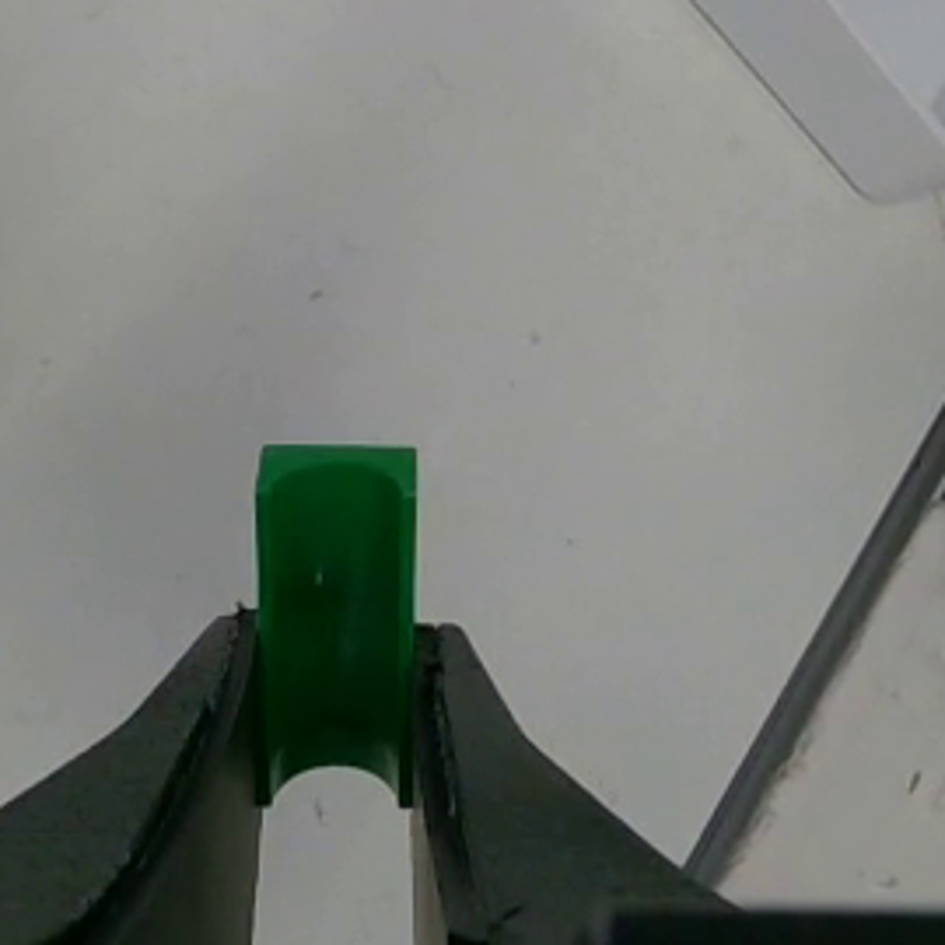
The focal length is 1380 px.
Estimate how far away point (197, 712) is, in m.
0.114
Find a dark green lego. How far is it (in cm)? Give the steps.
Position in the image: (334, 596)
Edge pixels: (334, 446), (334, 764)
Apparent size = 764 - 446 = 318 px
Actual size ~ 3.4 cm
Distance from the camera = focal length * actual size / apparent size = 1380 * 3.4 / 318 = 14.8 cm
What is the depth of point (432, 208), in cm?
38.3
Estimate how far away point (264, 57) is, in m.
0.362
